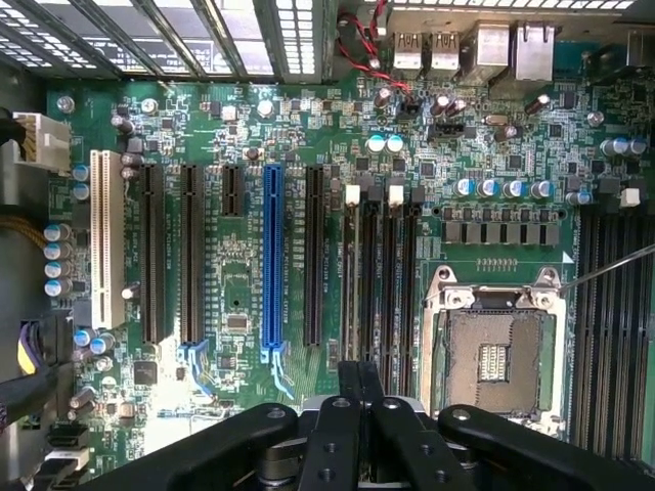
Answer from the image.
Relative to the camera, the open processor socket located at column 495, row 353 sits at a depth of 21.1cm.
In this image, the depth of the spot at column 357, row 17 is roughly 17.3cm.
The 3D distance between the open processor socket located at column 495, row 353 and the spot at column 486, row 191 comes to 8.5cm.
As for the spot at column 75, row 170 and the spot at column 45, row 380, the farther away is the spot at column 75, row 170.
